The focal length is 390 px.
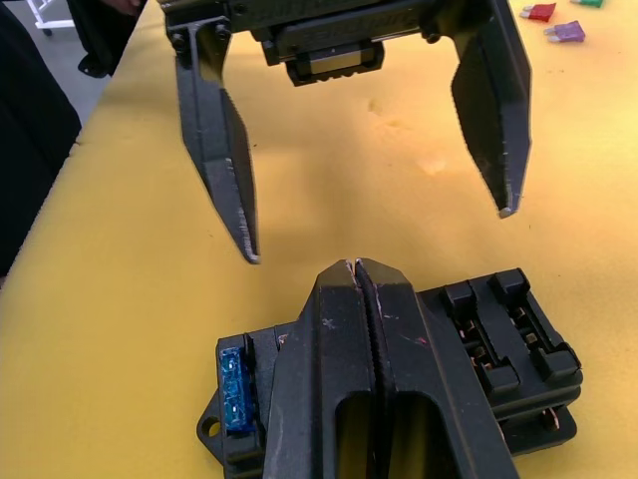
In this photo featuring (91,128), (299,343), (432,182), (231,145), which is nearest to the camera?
(299,343)

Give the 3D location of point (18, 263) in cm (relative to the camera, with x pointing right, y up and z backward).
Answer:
(-13.0, -1.0, -16.9)

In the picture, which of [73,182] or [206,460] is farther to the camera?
[73,182]

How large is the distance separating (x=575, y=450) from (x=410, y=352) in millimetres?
84

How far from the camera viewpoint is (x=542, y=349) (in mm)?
100

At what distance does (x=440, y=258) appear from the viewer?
149 mm

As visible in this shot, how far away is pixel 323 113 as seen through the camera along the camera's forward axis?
209 millimetres

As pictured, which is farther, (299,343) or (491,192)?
(491,192)

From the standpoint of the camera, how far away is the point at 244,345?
11.1 centimetres

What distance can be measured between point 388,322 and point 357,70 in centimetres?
10.2

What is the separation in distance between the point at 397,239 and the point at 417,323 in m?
0.089

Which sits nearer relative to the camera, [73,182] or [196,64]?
[196,64]

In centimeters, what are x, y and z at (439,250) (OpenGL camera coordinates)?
(4.5, -0.4, -15.1)

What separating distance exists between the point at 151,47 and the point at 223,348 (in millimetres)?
260

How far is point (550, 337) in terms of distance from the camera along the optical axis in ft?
0.338

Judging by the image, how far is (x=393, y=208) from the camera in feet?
0.544

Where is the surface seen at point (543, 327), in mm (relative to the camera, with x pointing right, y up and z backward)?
(60, -23, -105)

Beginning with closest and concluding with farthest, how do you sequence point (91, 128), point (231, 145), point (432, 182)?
point (231, 145), point (432, 182), point (91, 128)

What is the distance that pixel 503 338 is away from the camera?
0.106 m

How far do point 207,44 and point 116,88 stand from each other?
0.564 ft

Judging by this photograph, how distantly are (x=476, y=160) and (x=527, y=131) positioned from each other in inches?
0.81

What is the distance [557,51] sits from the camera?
23.1cm

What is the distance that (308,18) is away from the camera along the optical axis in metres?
0.120
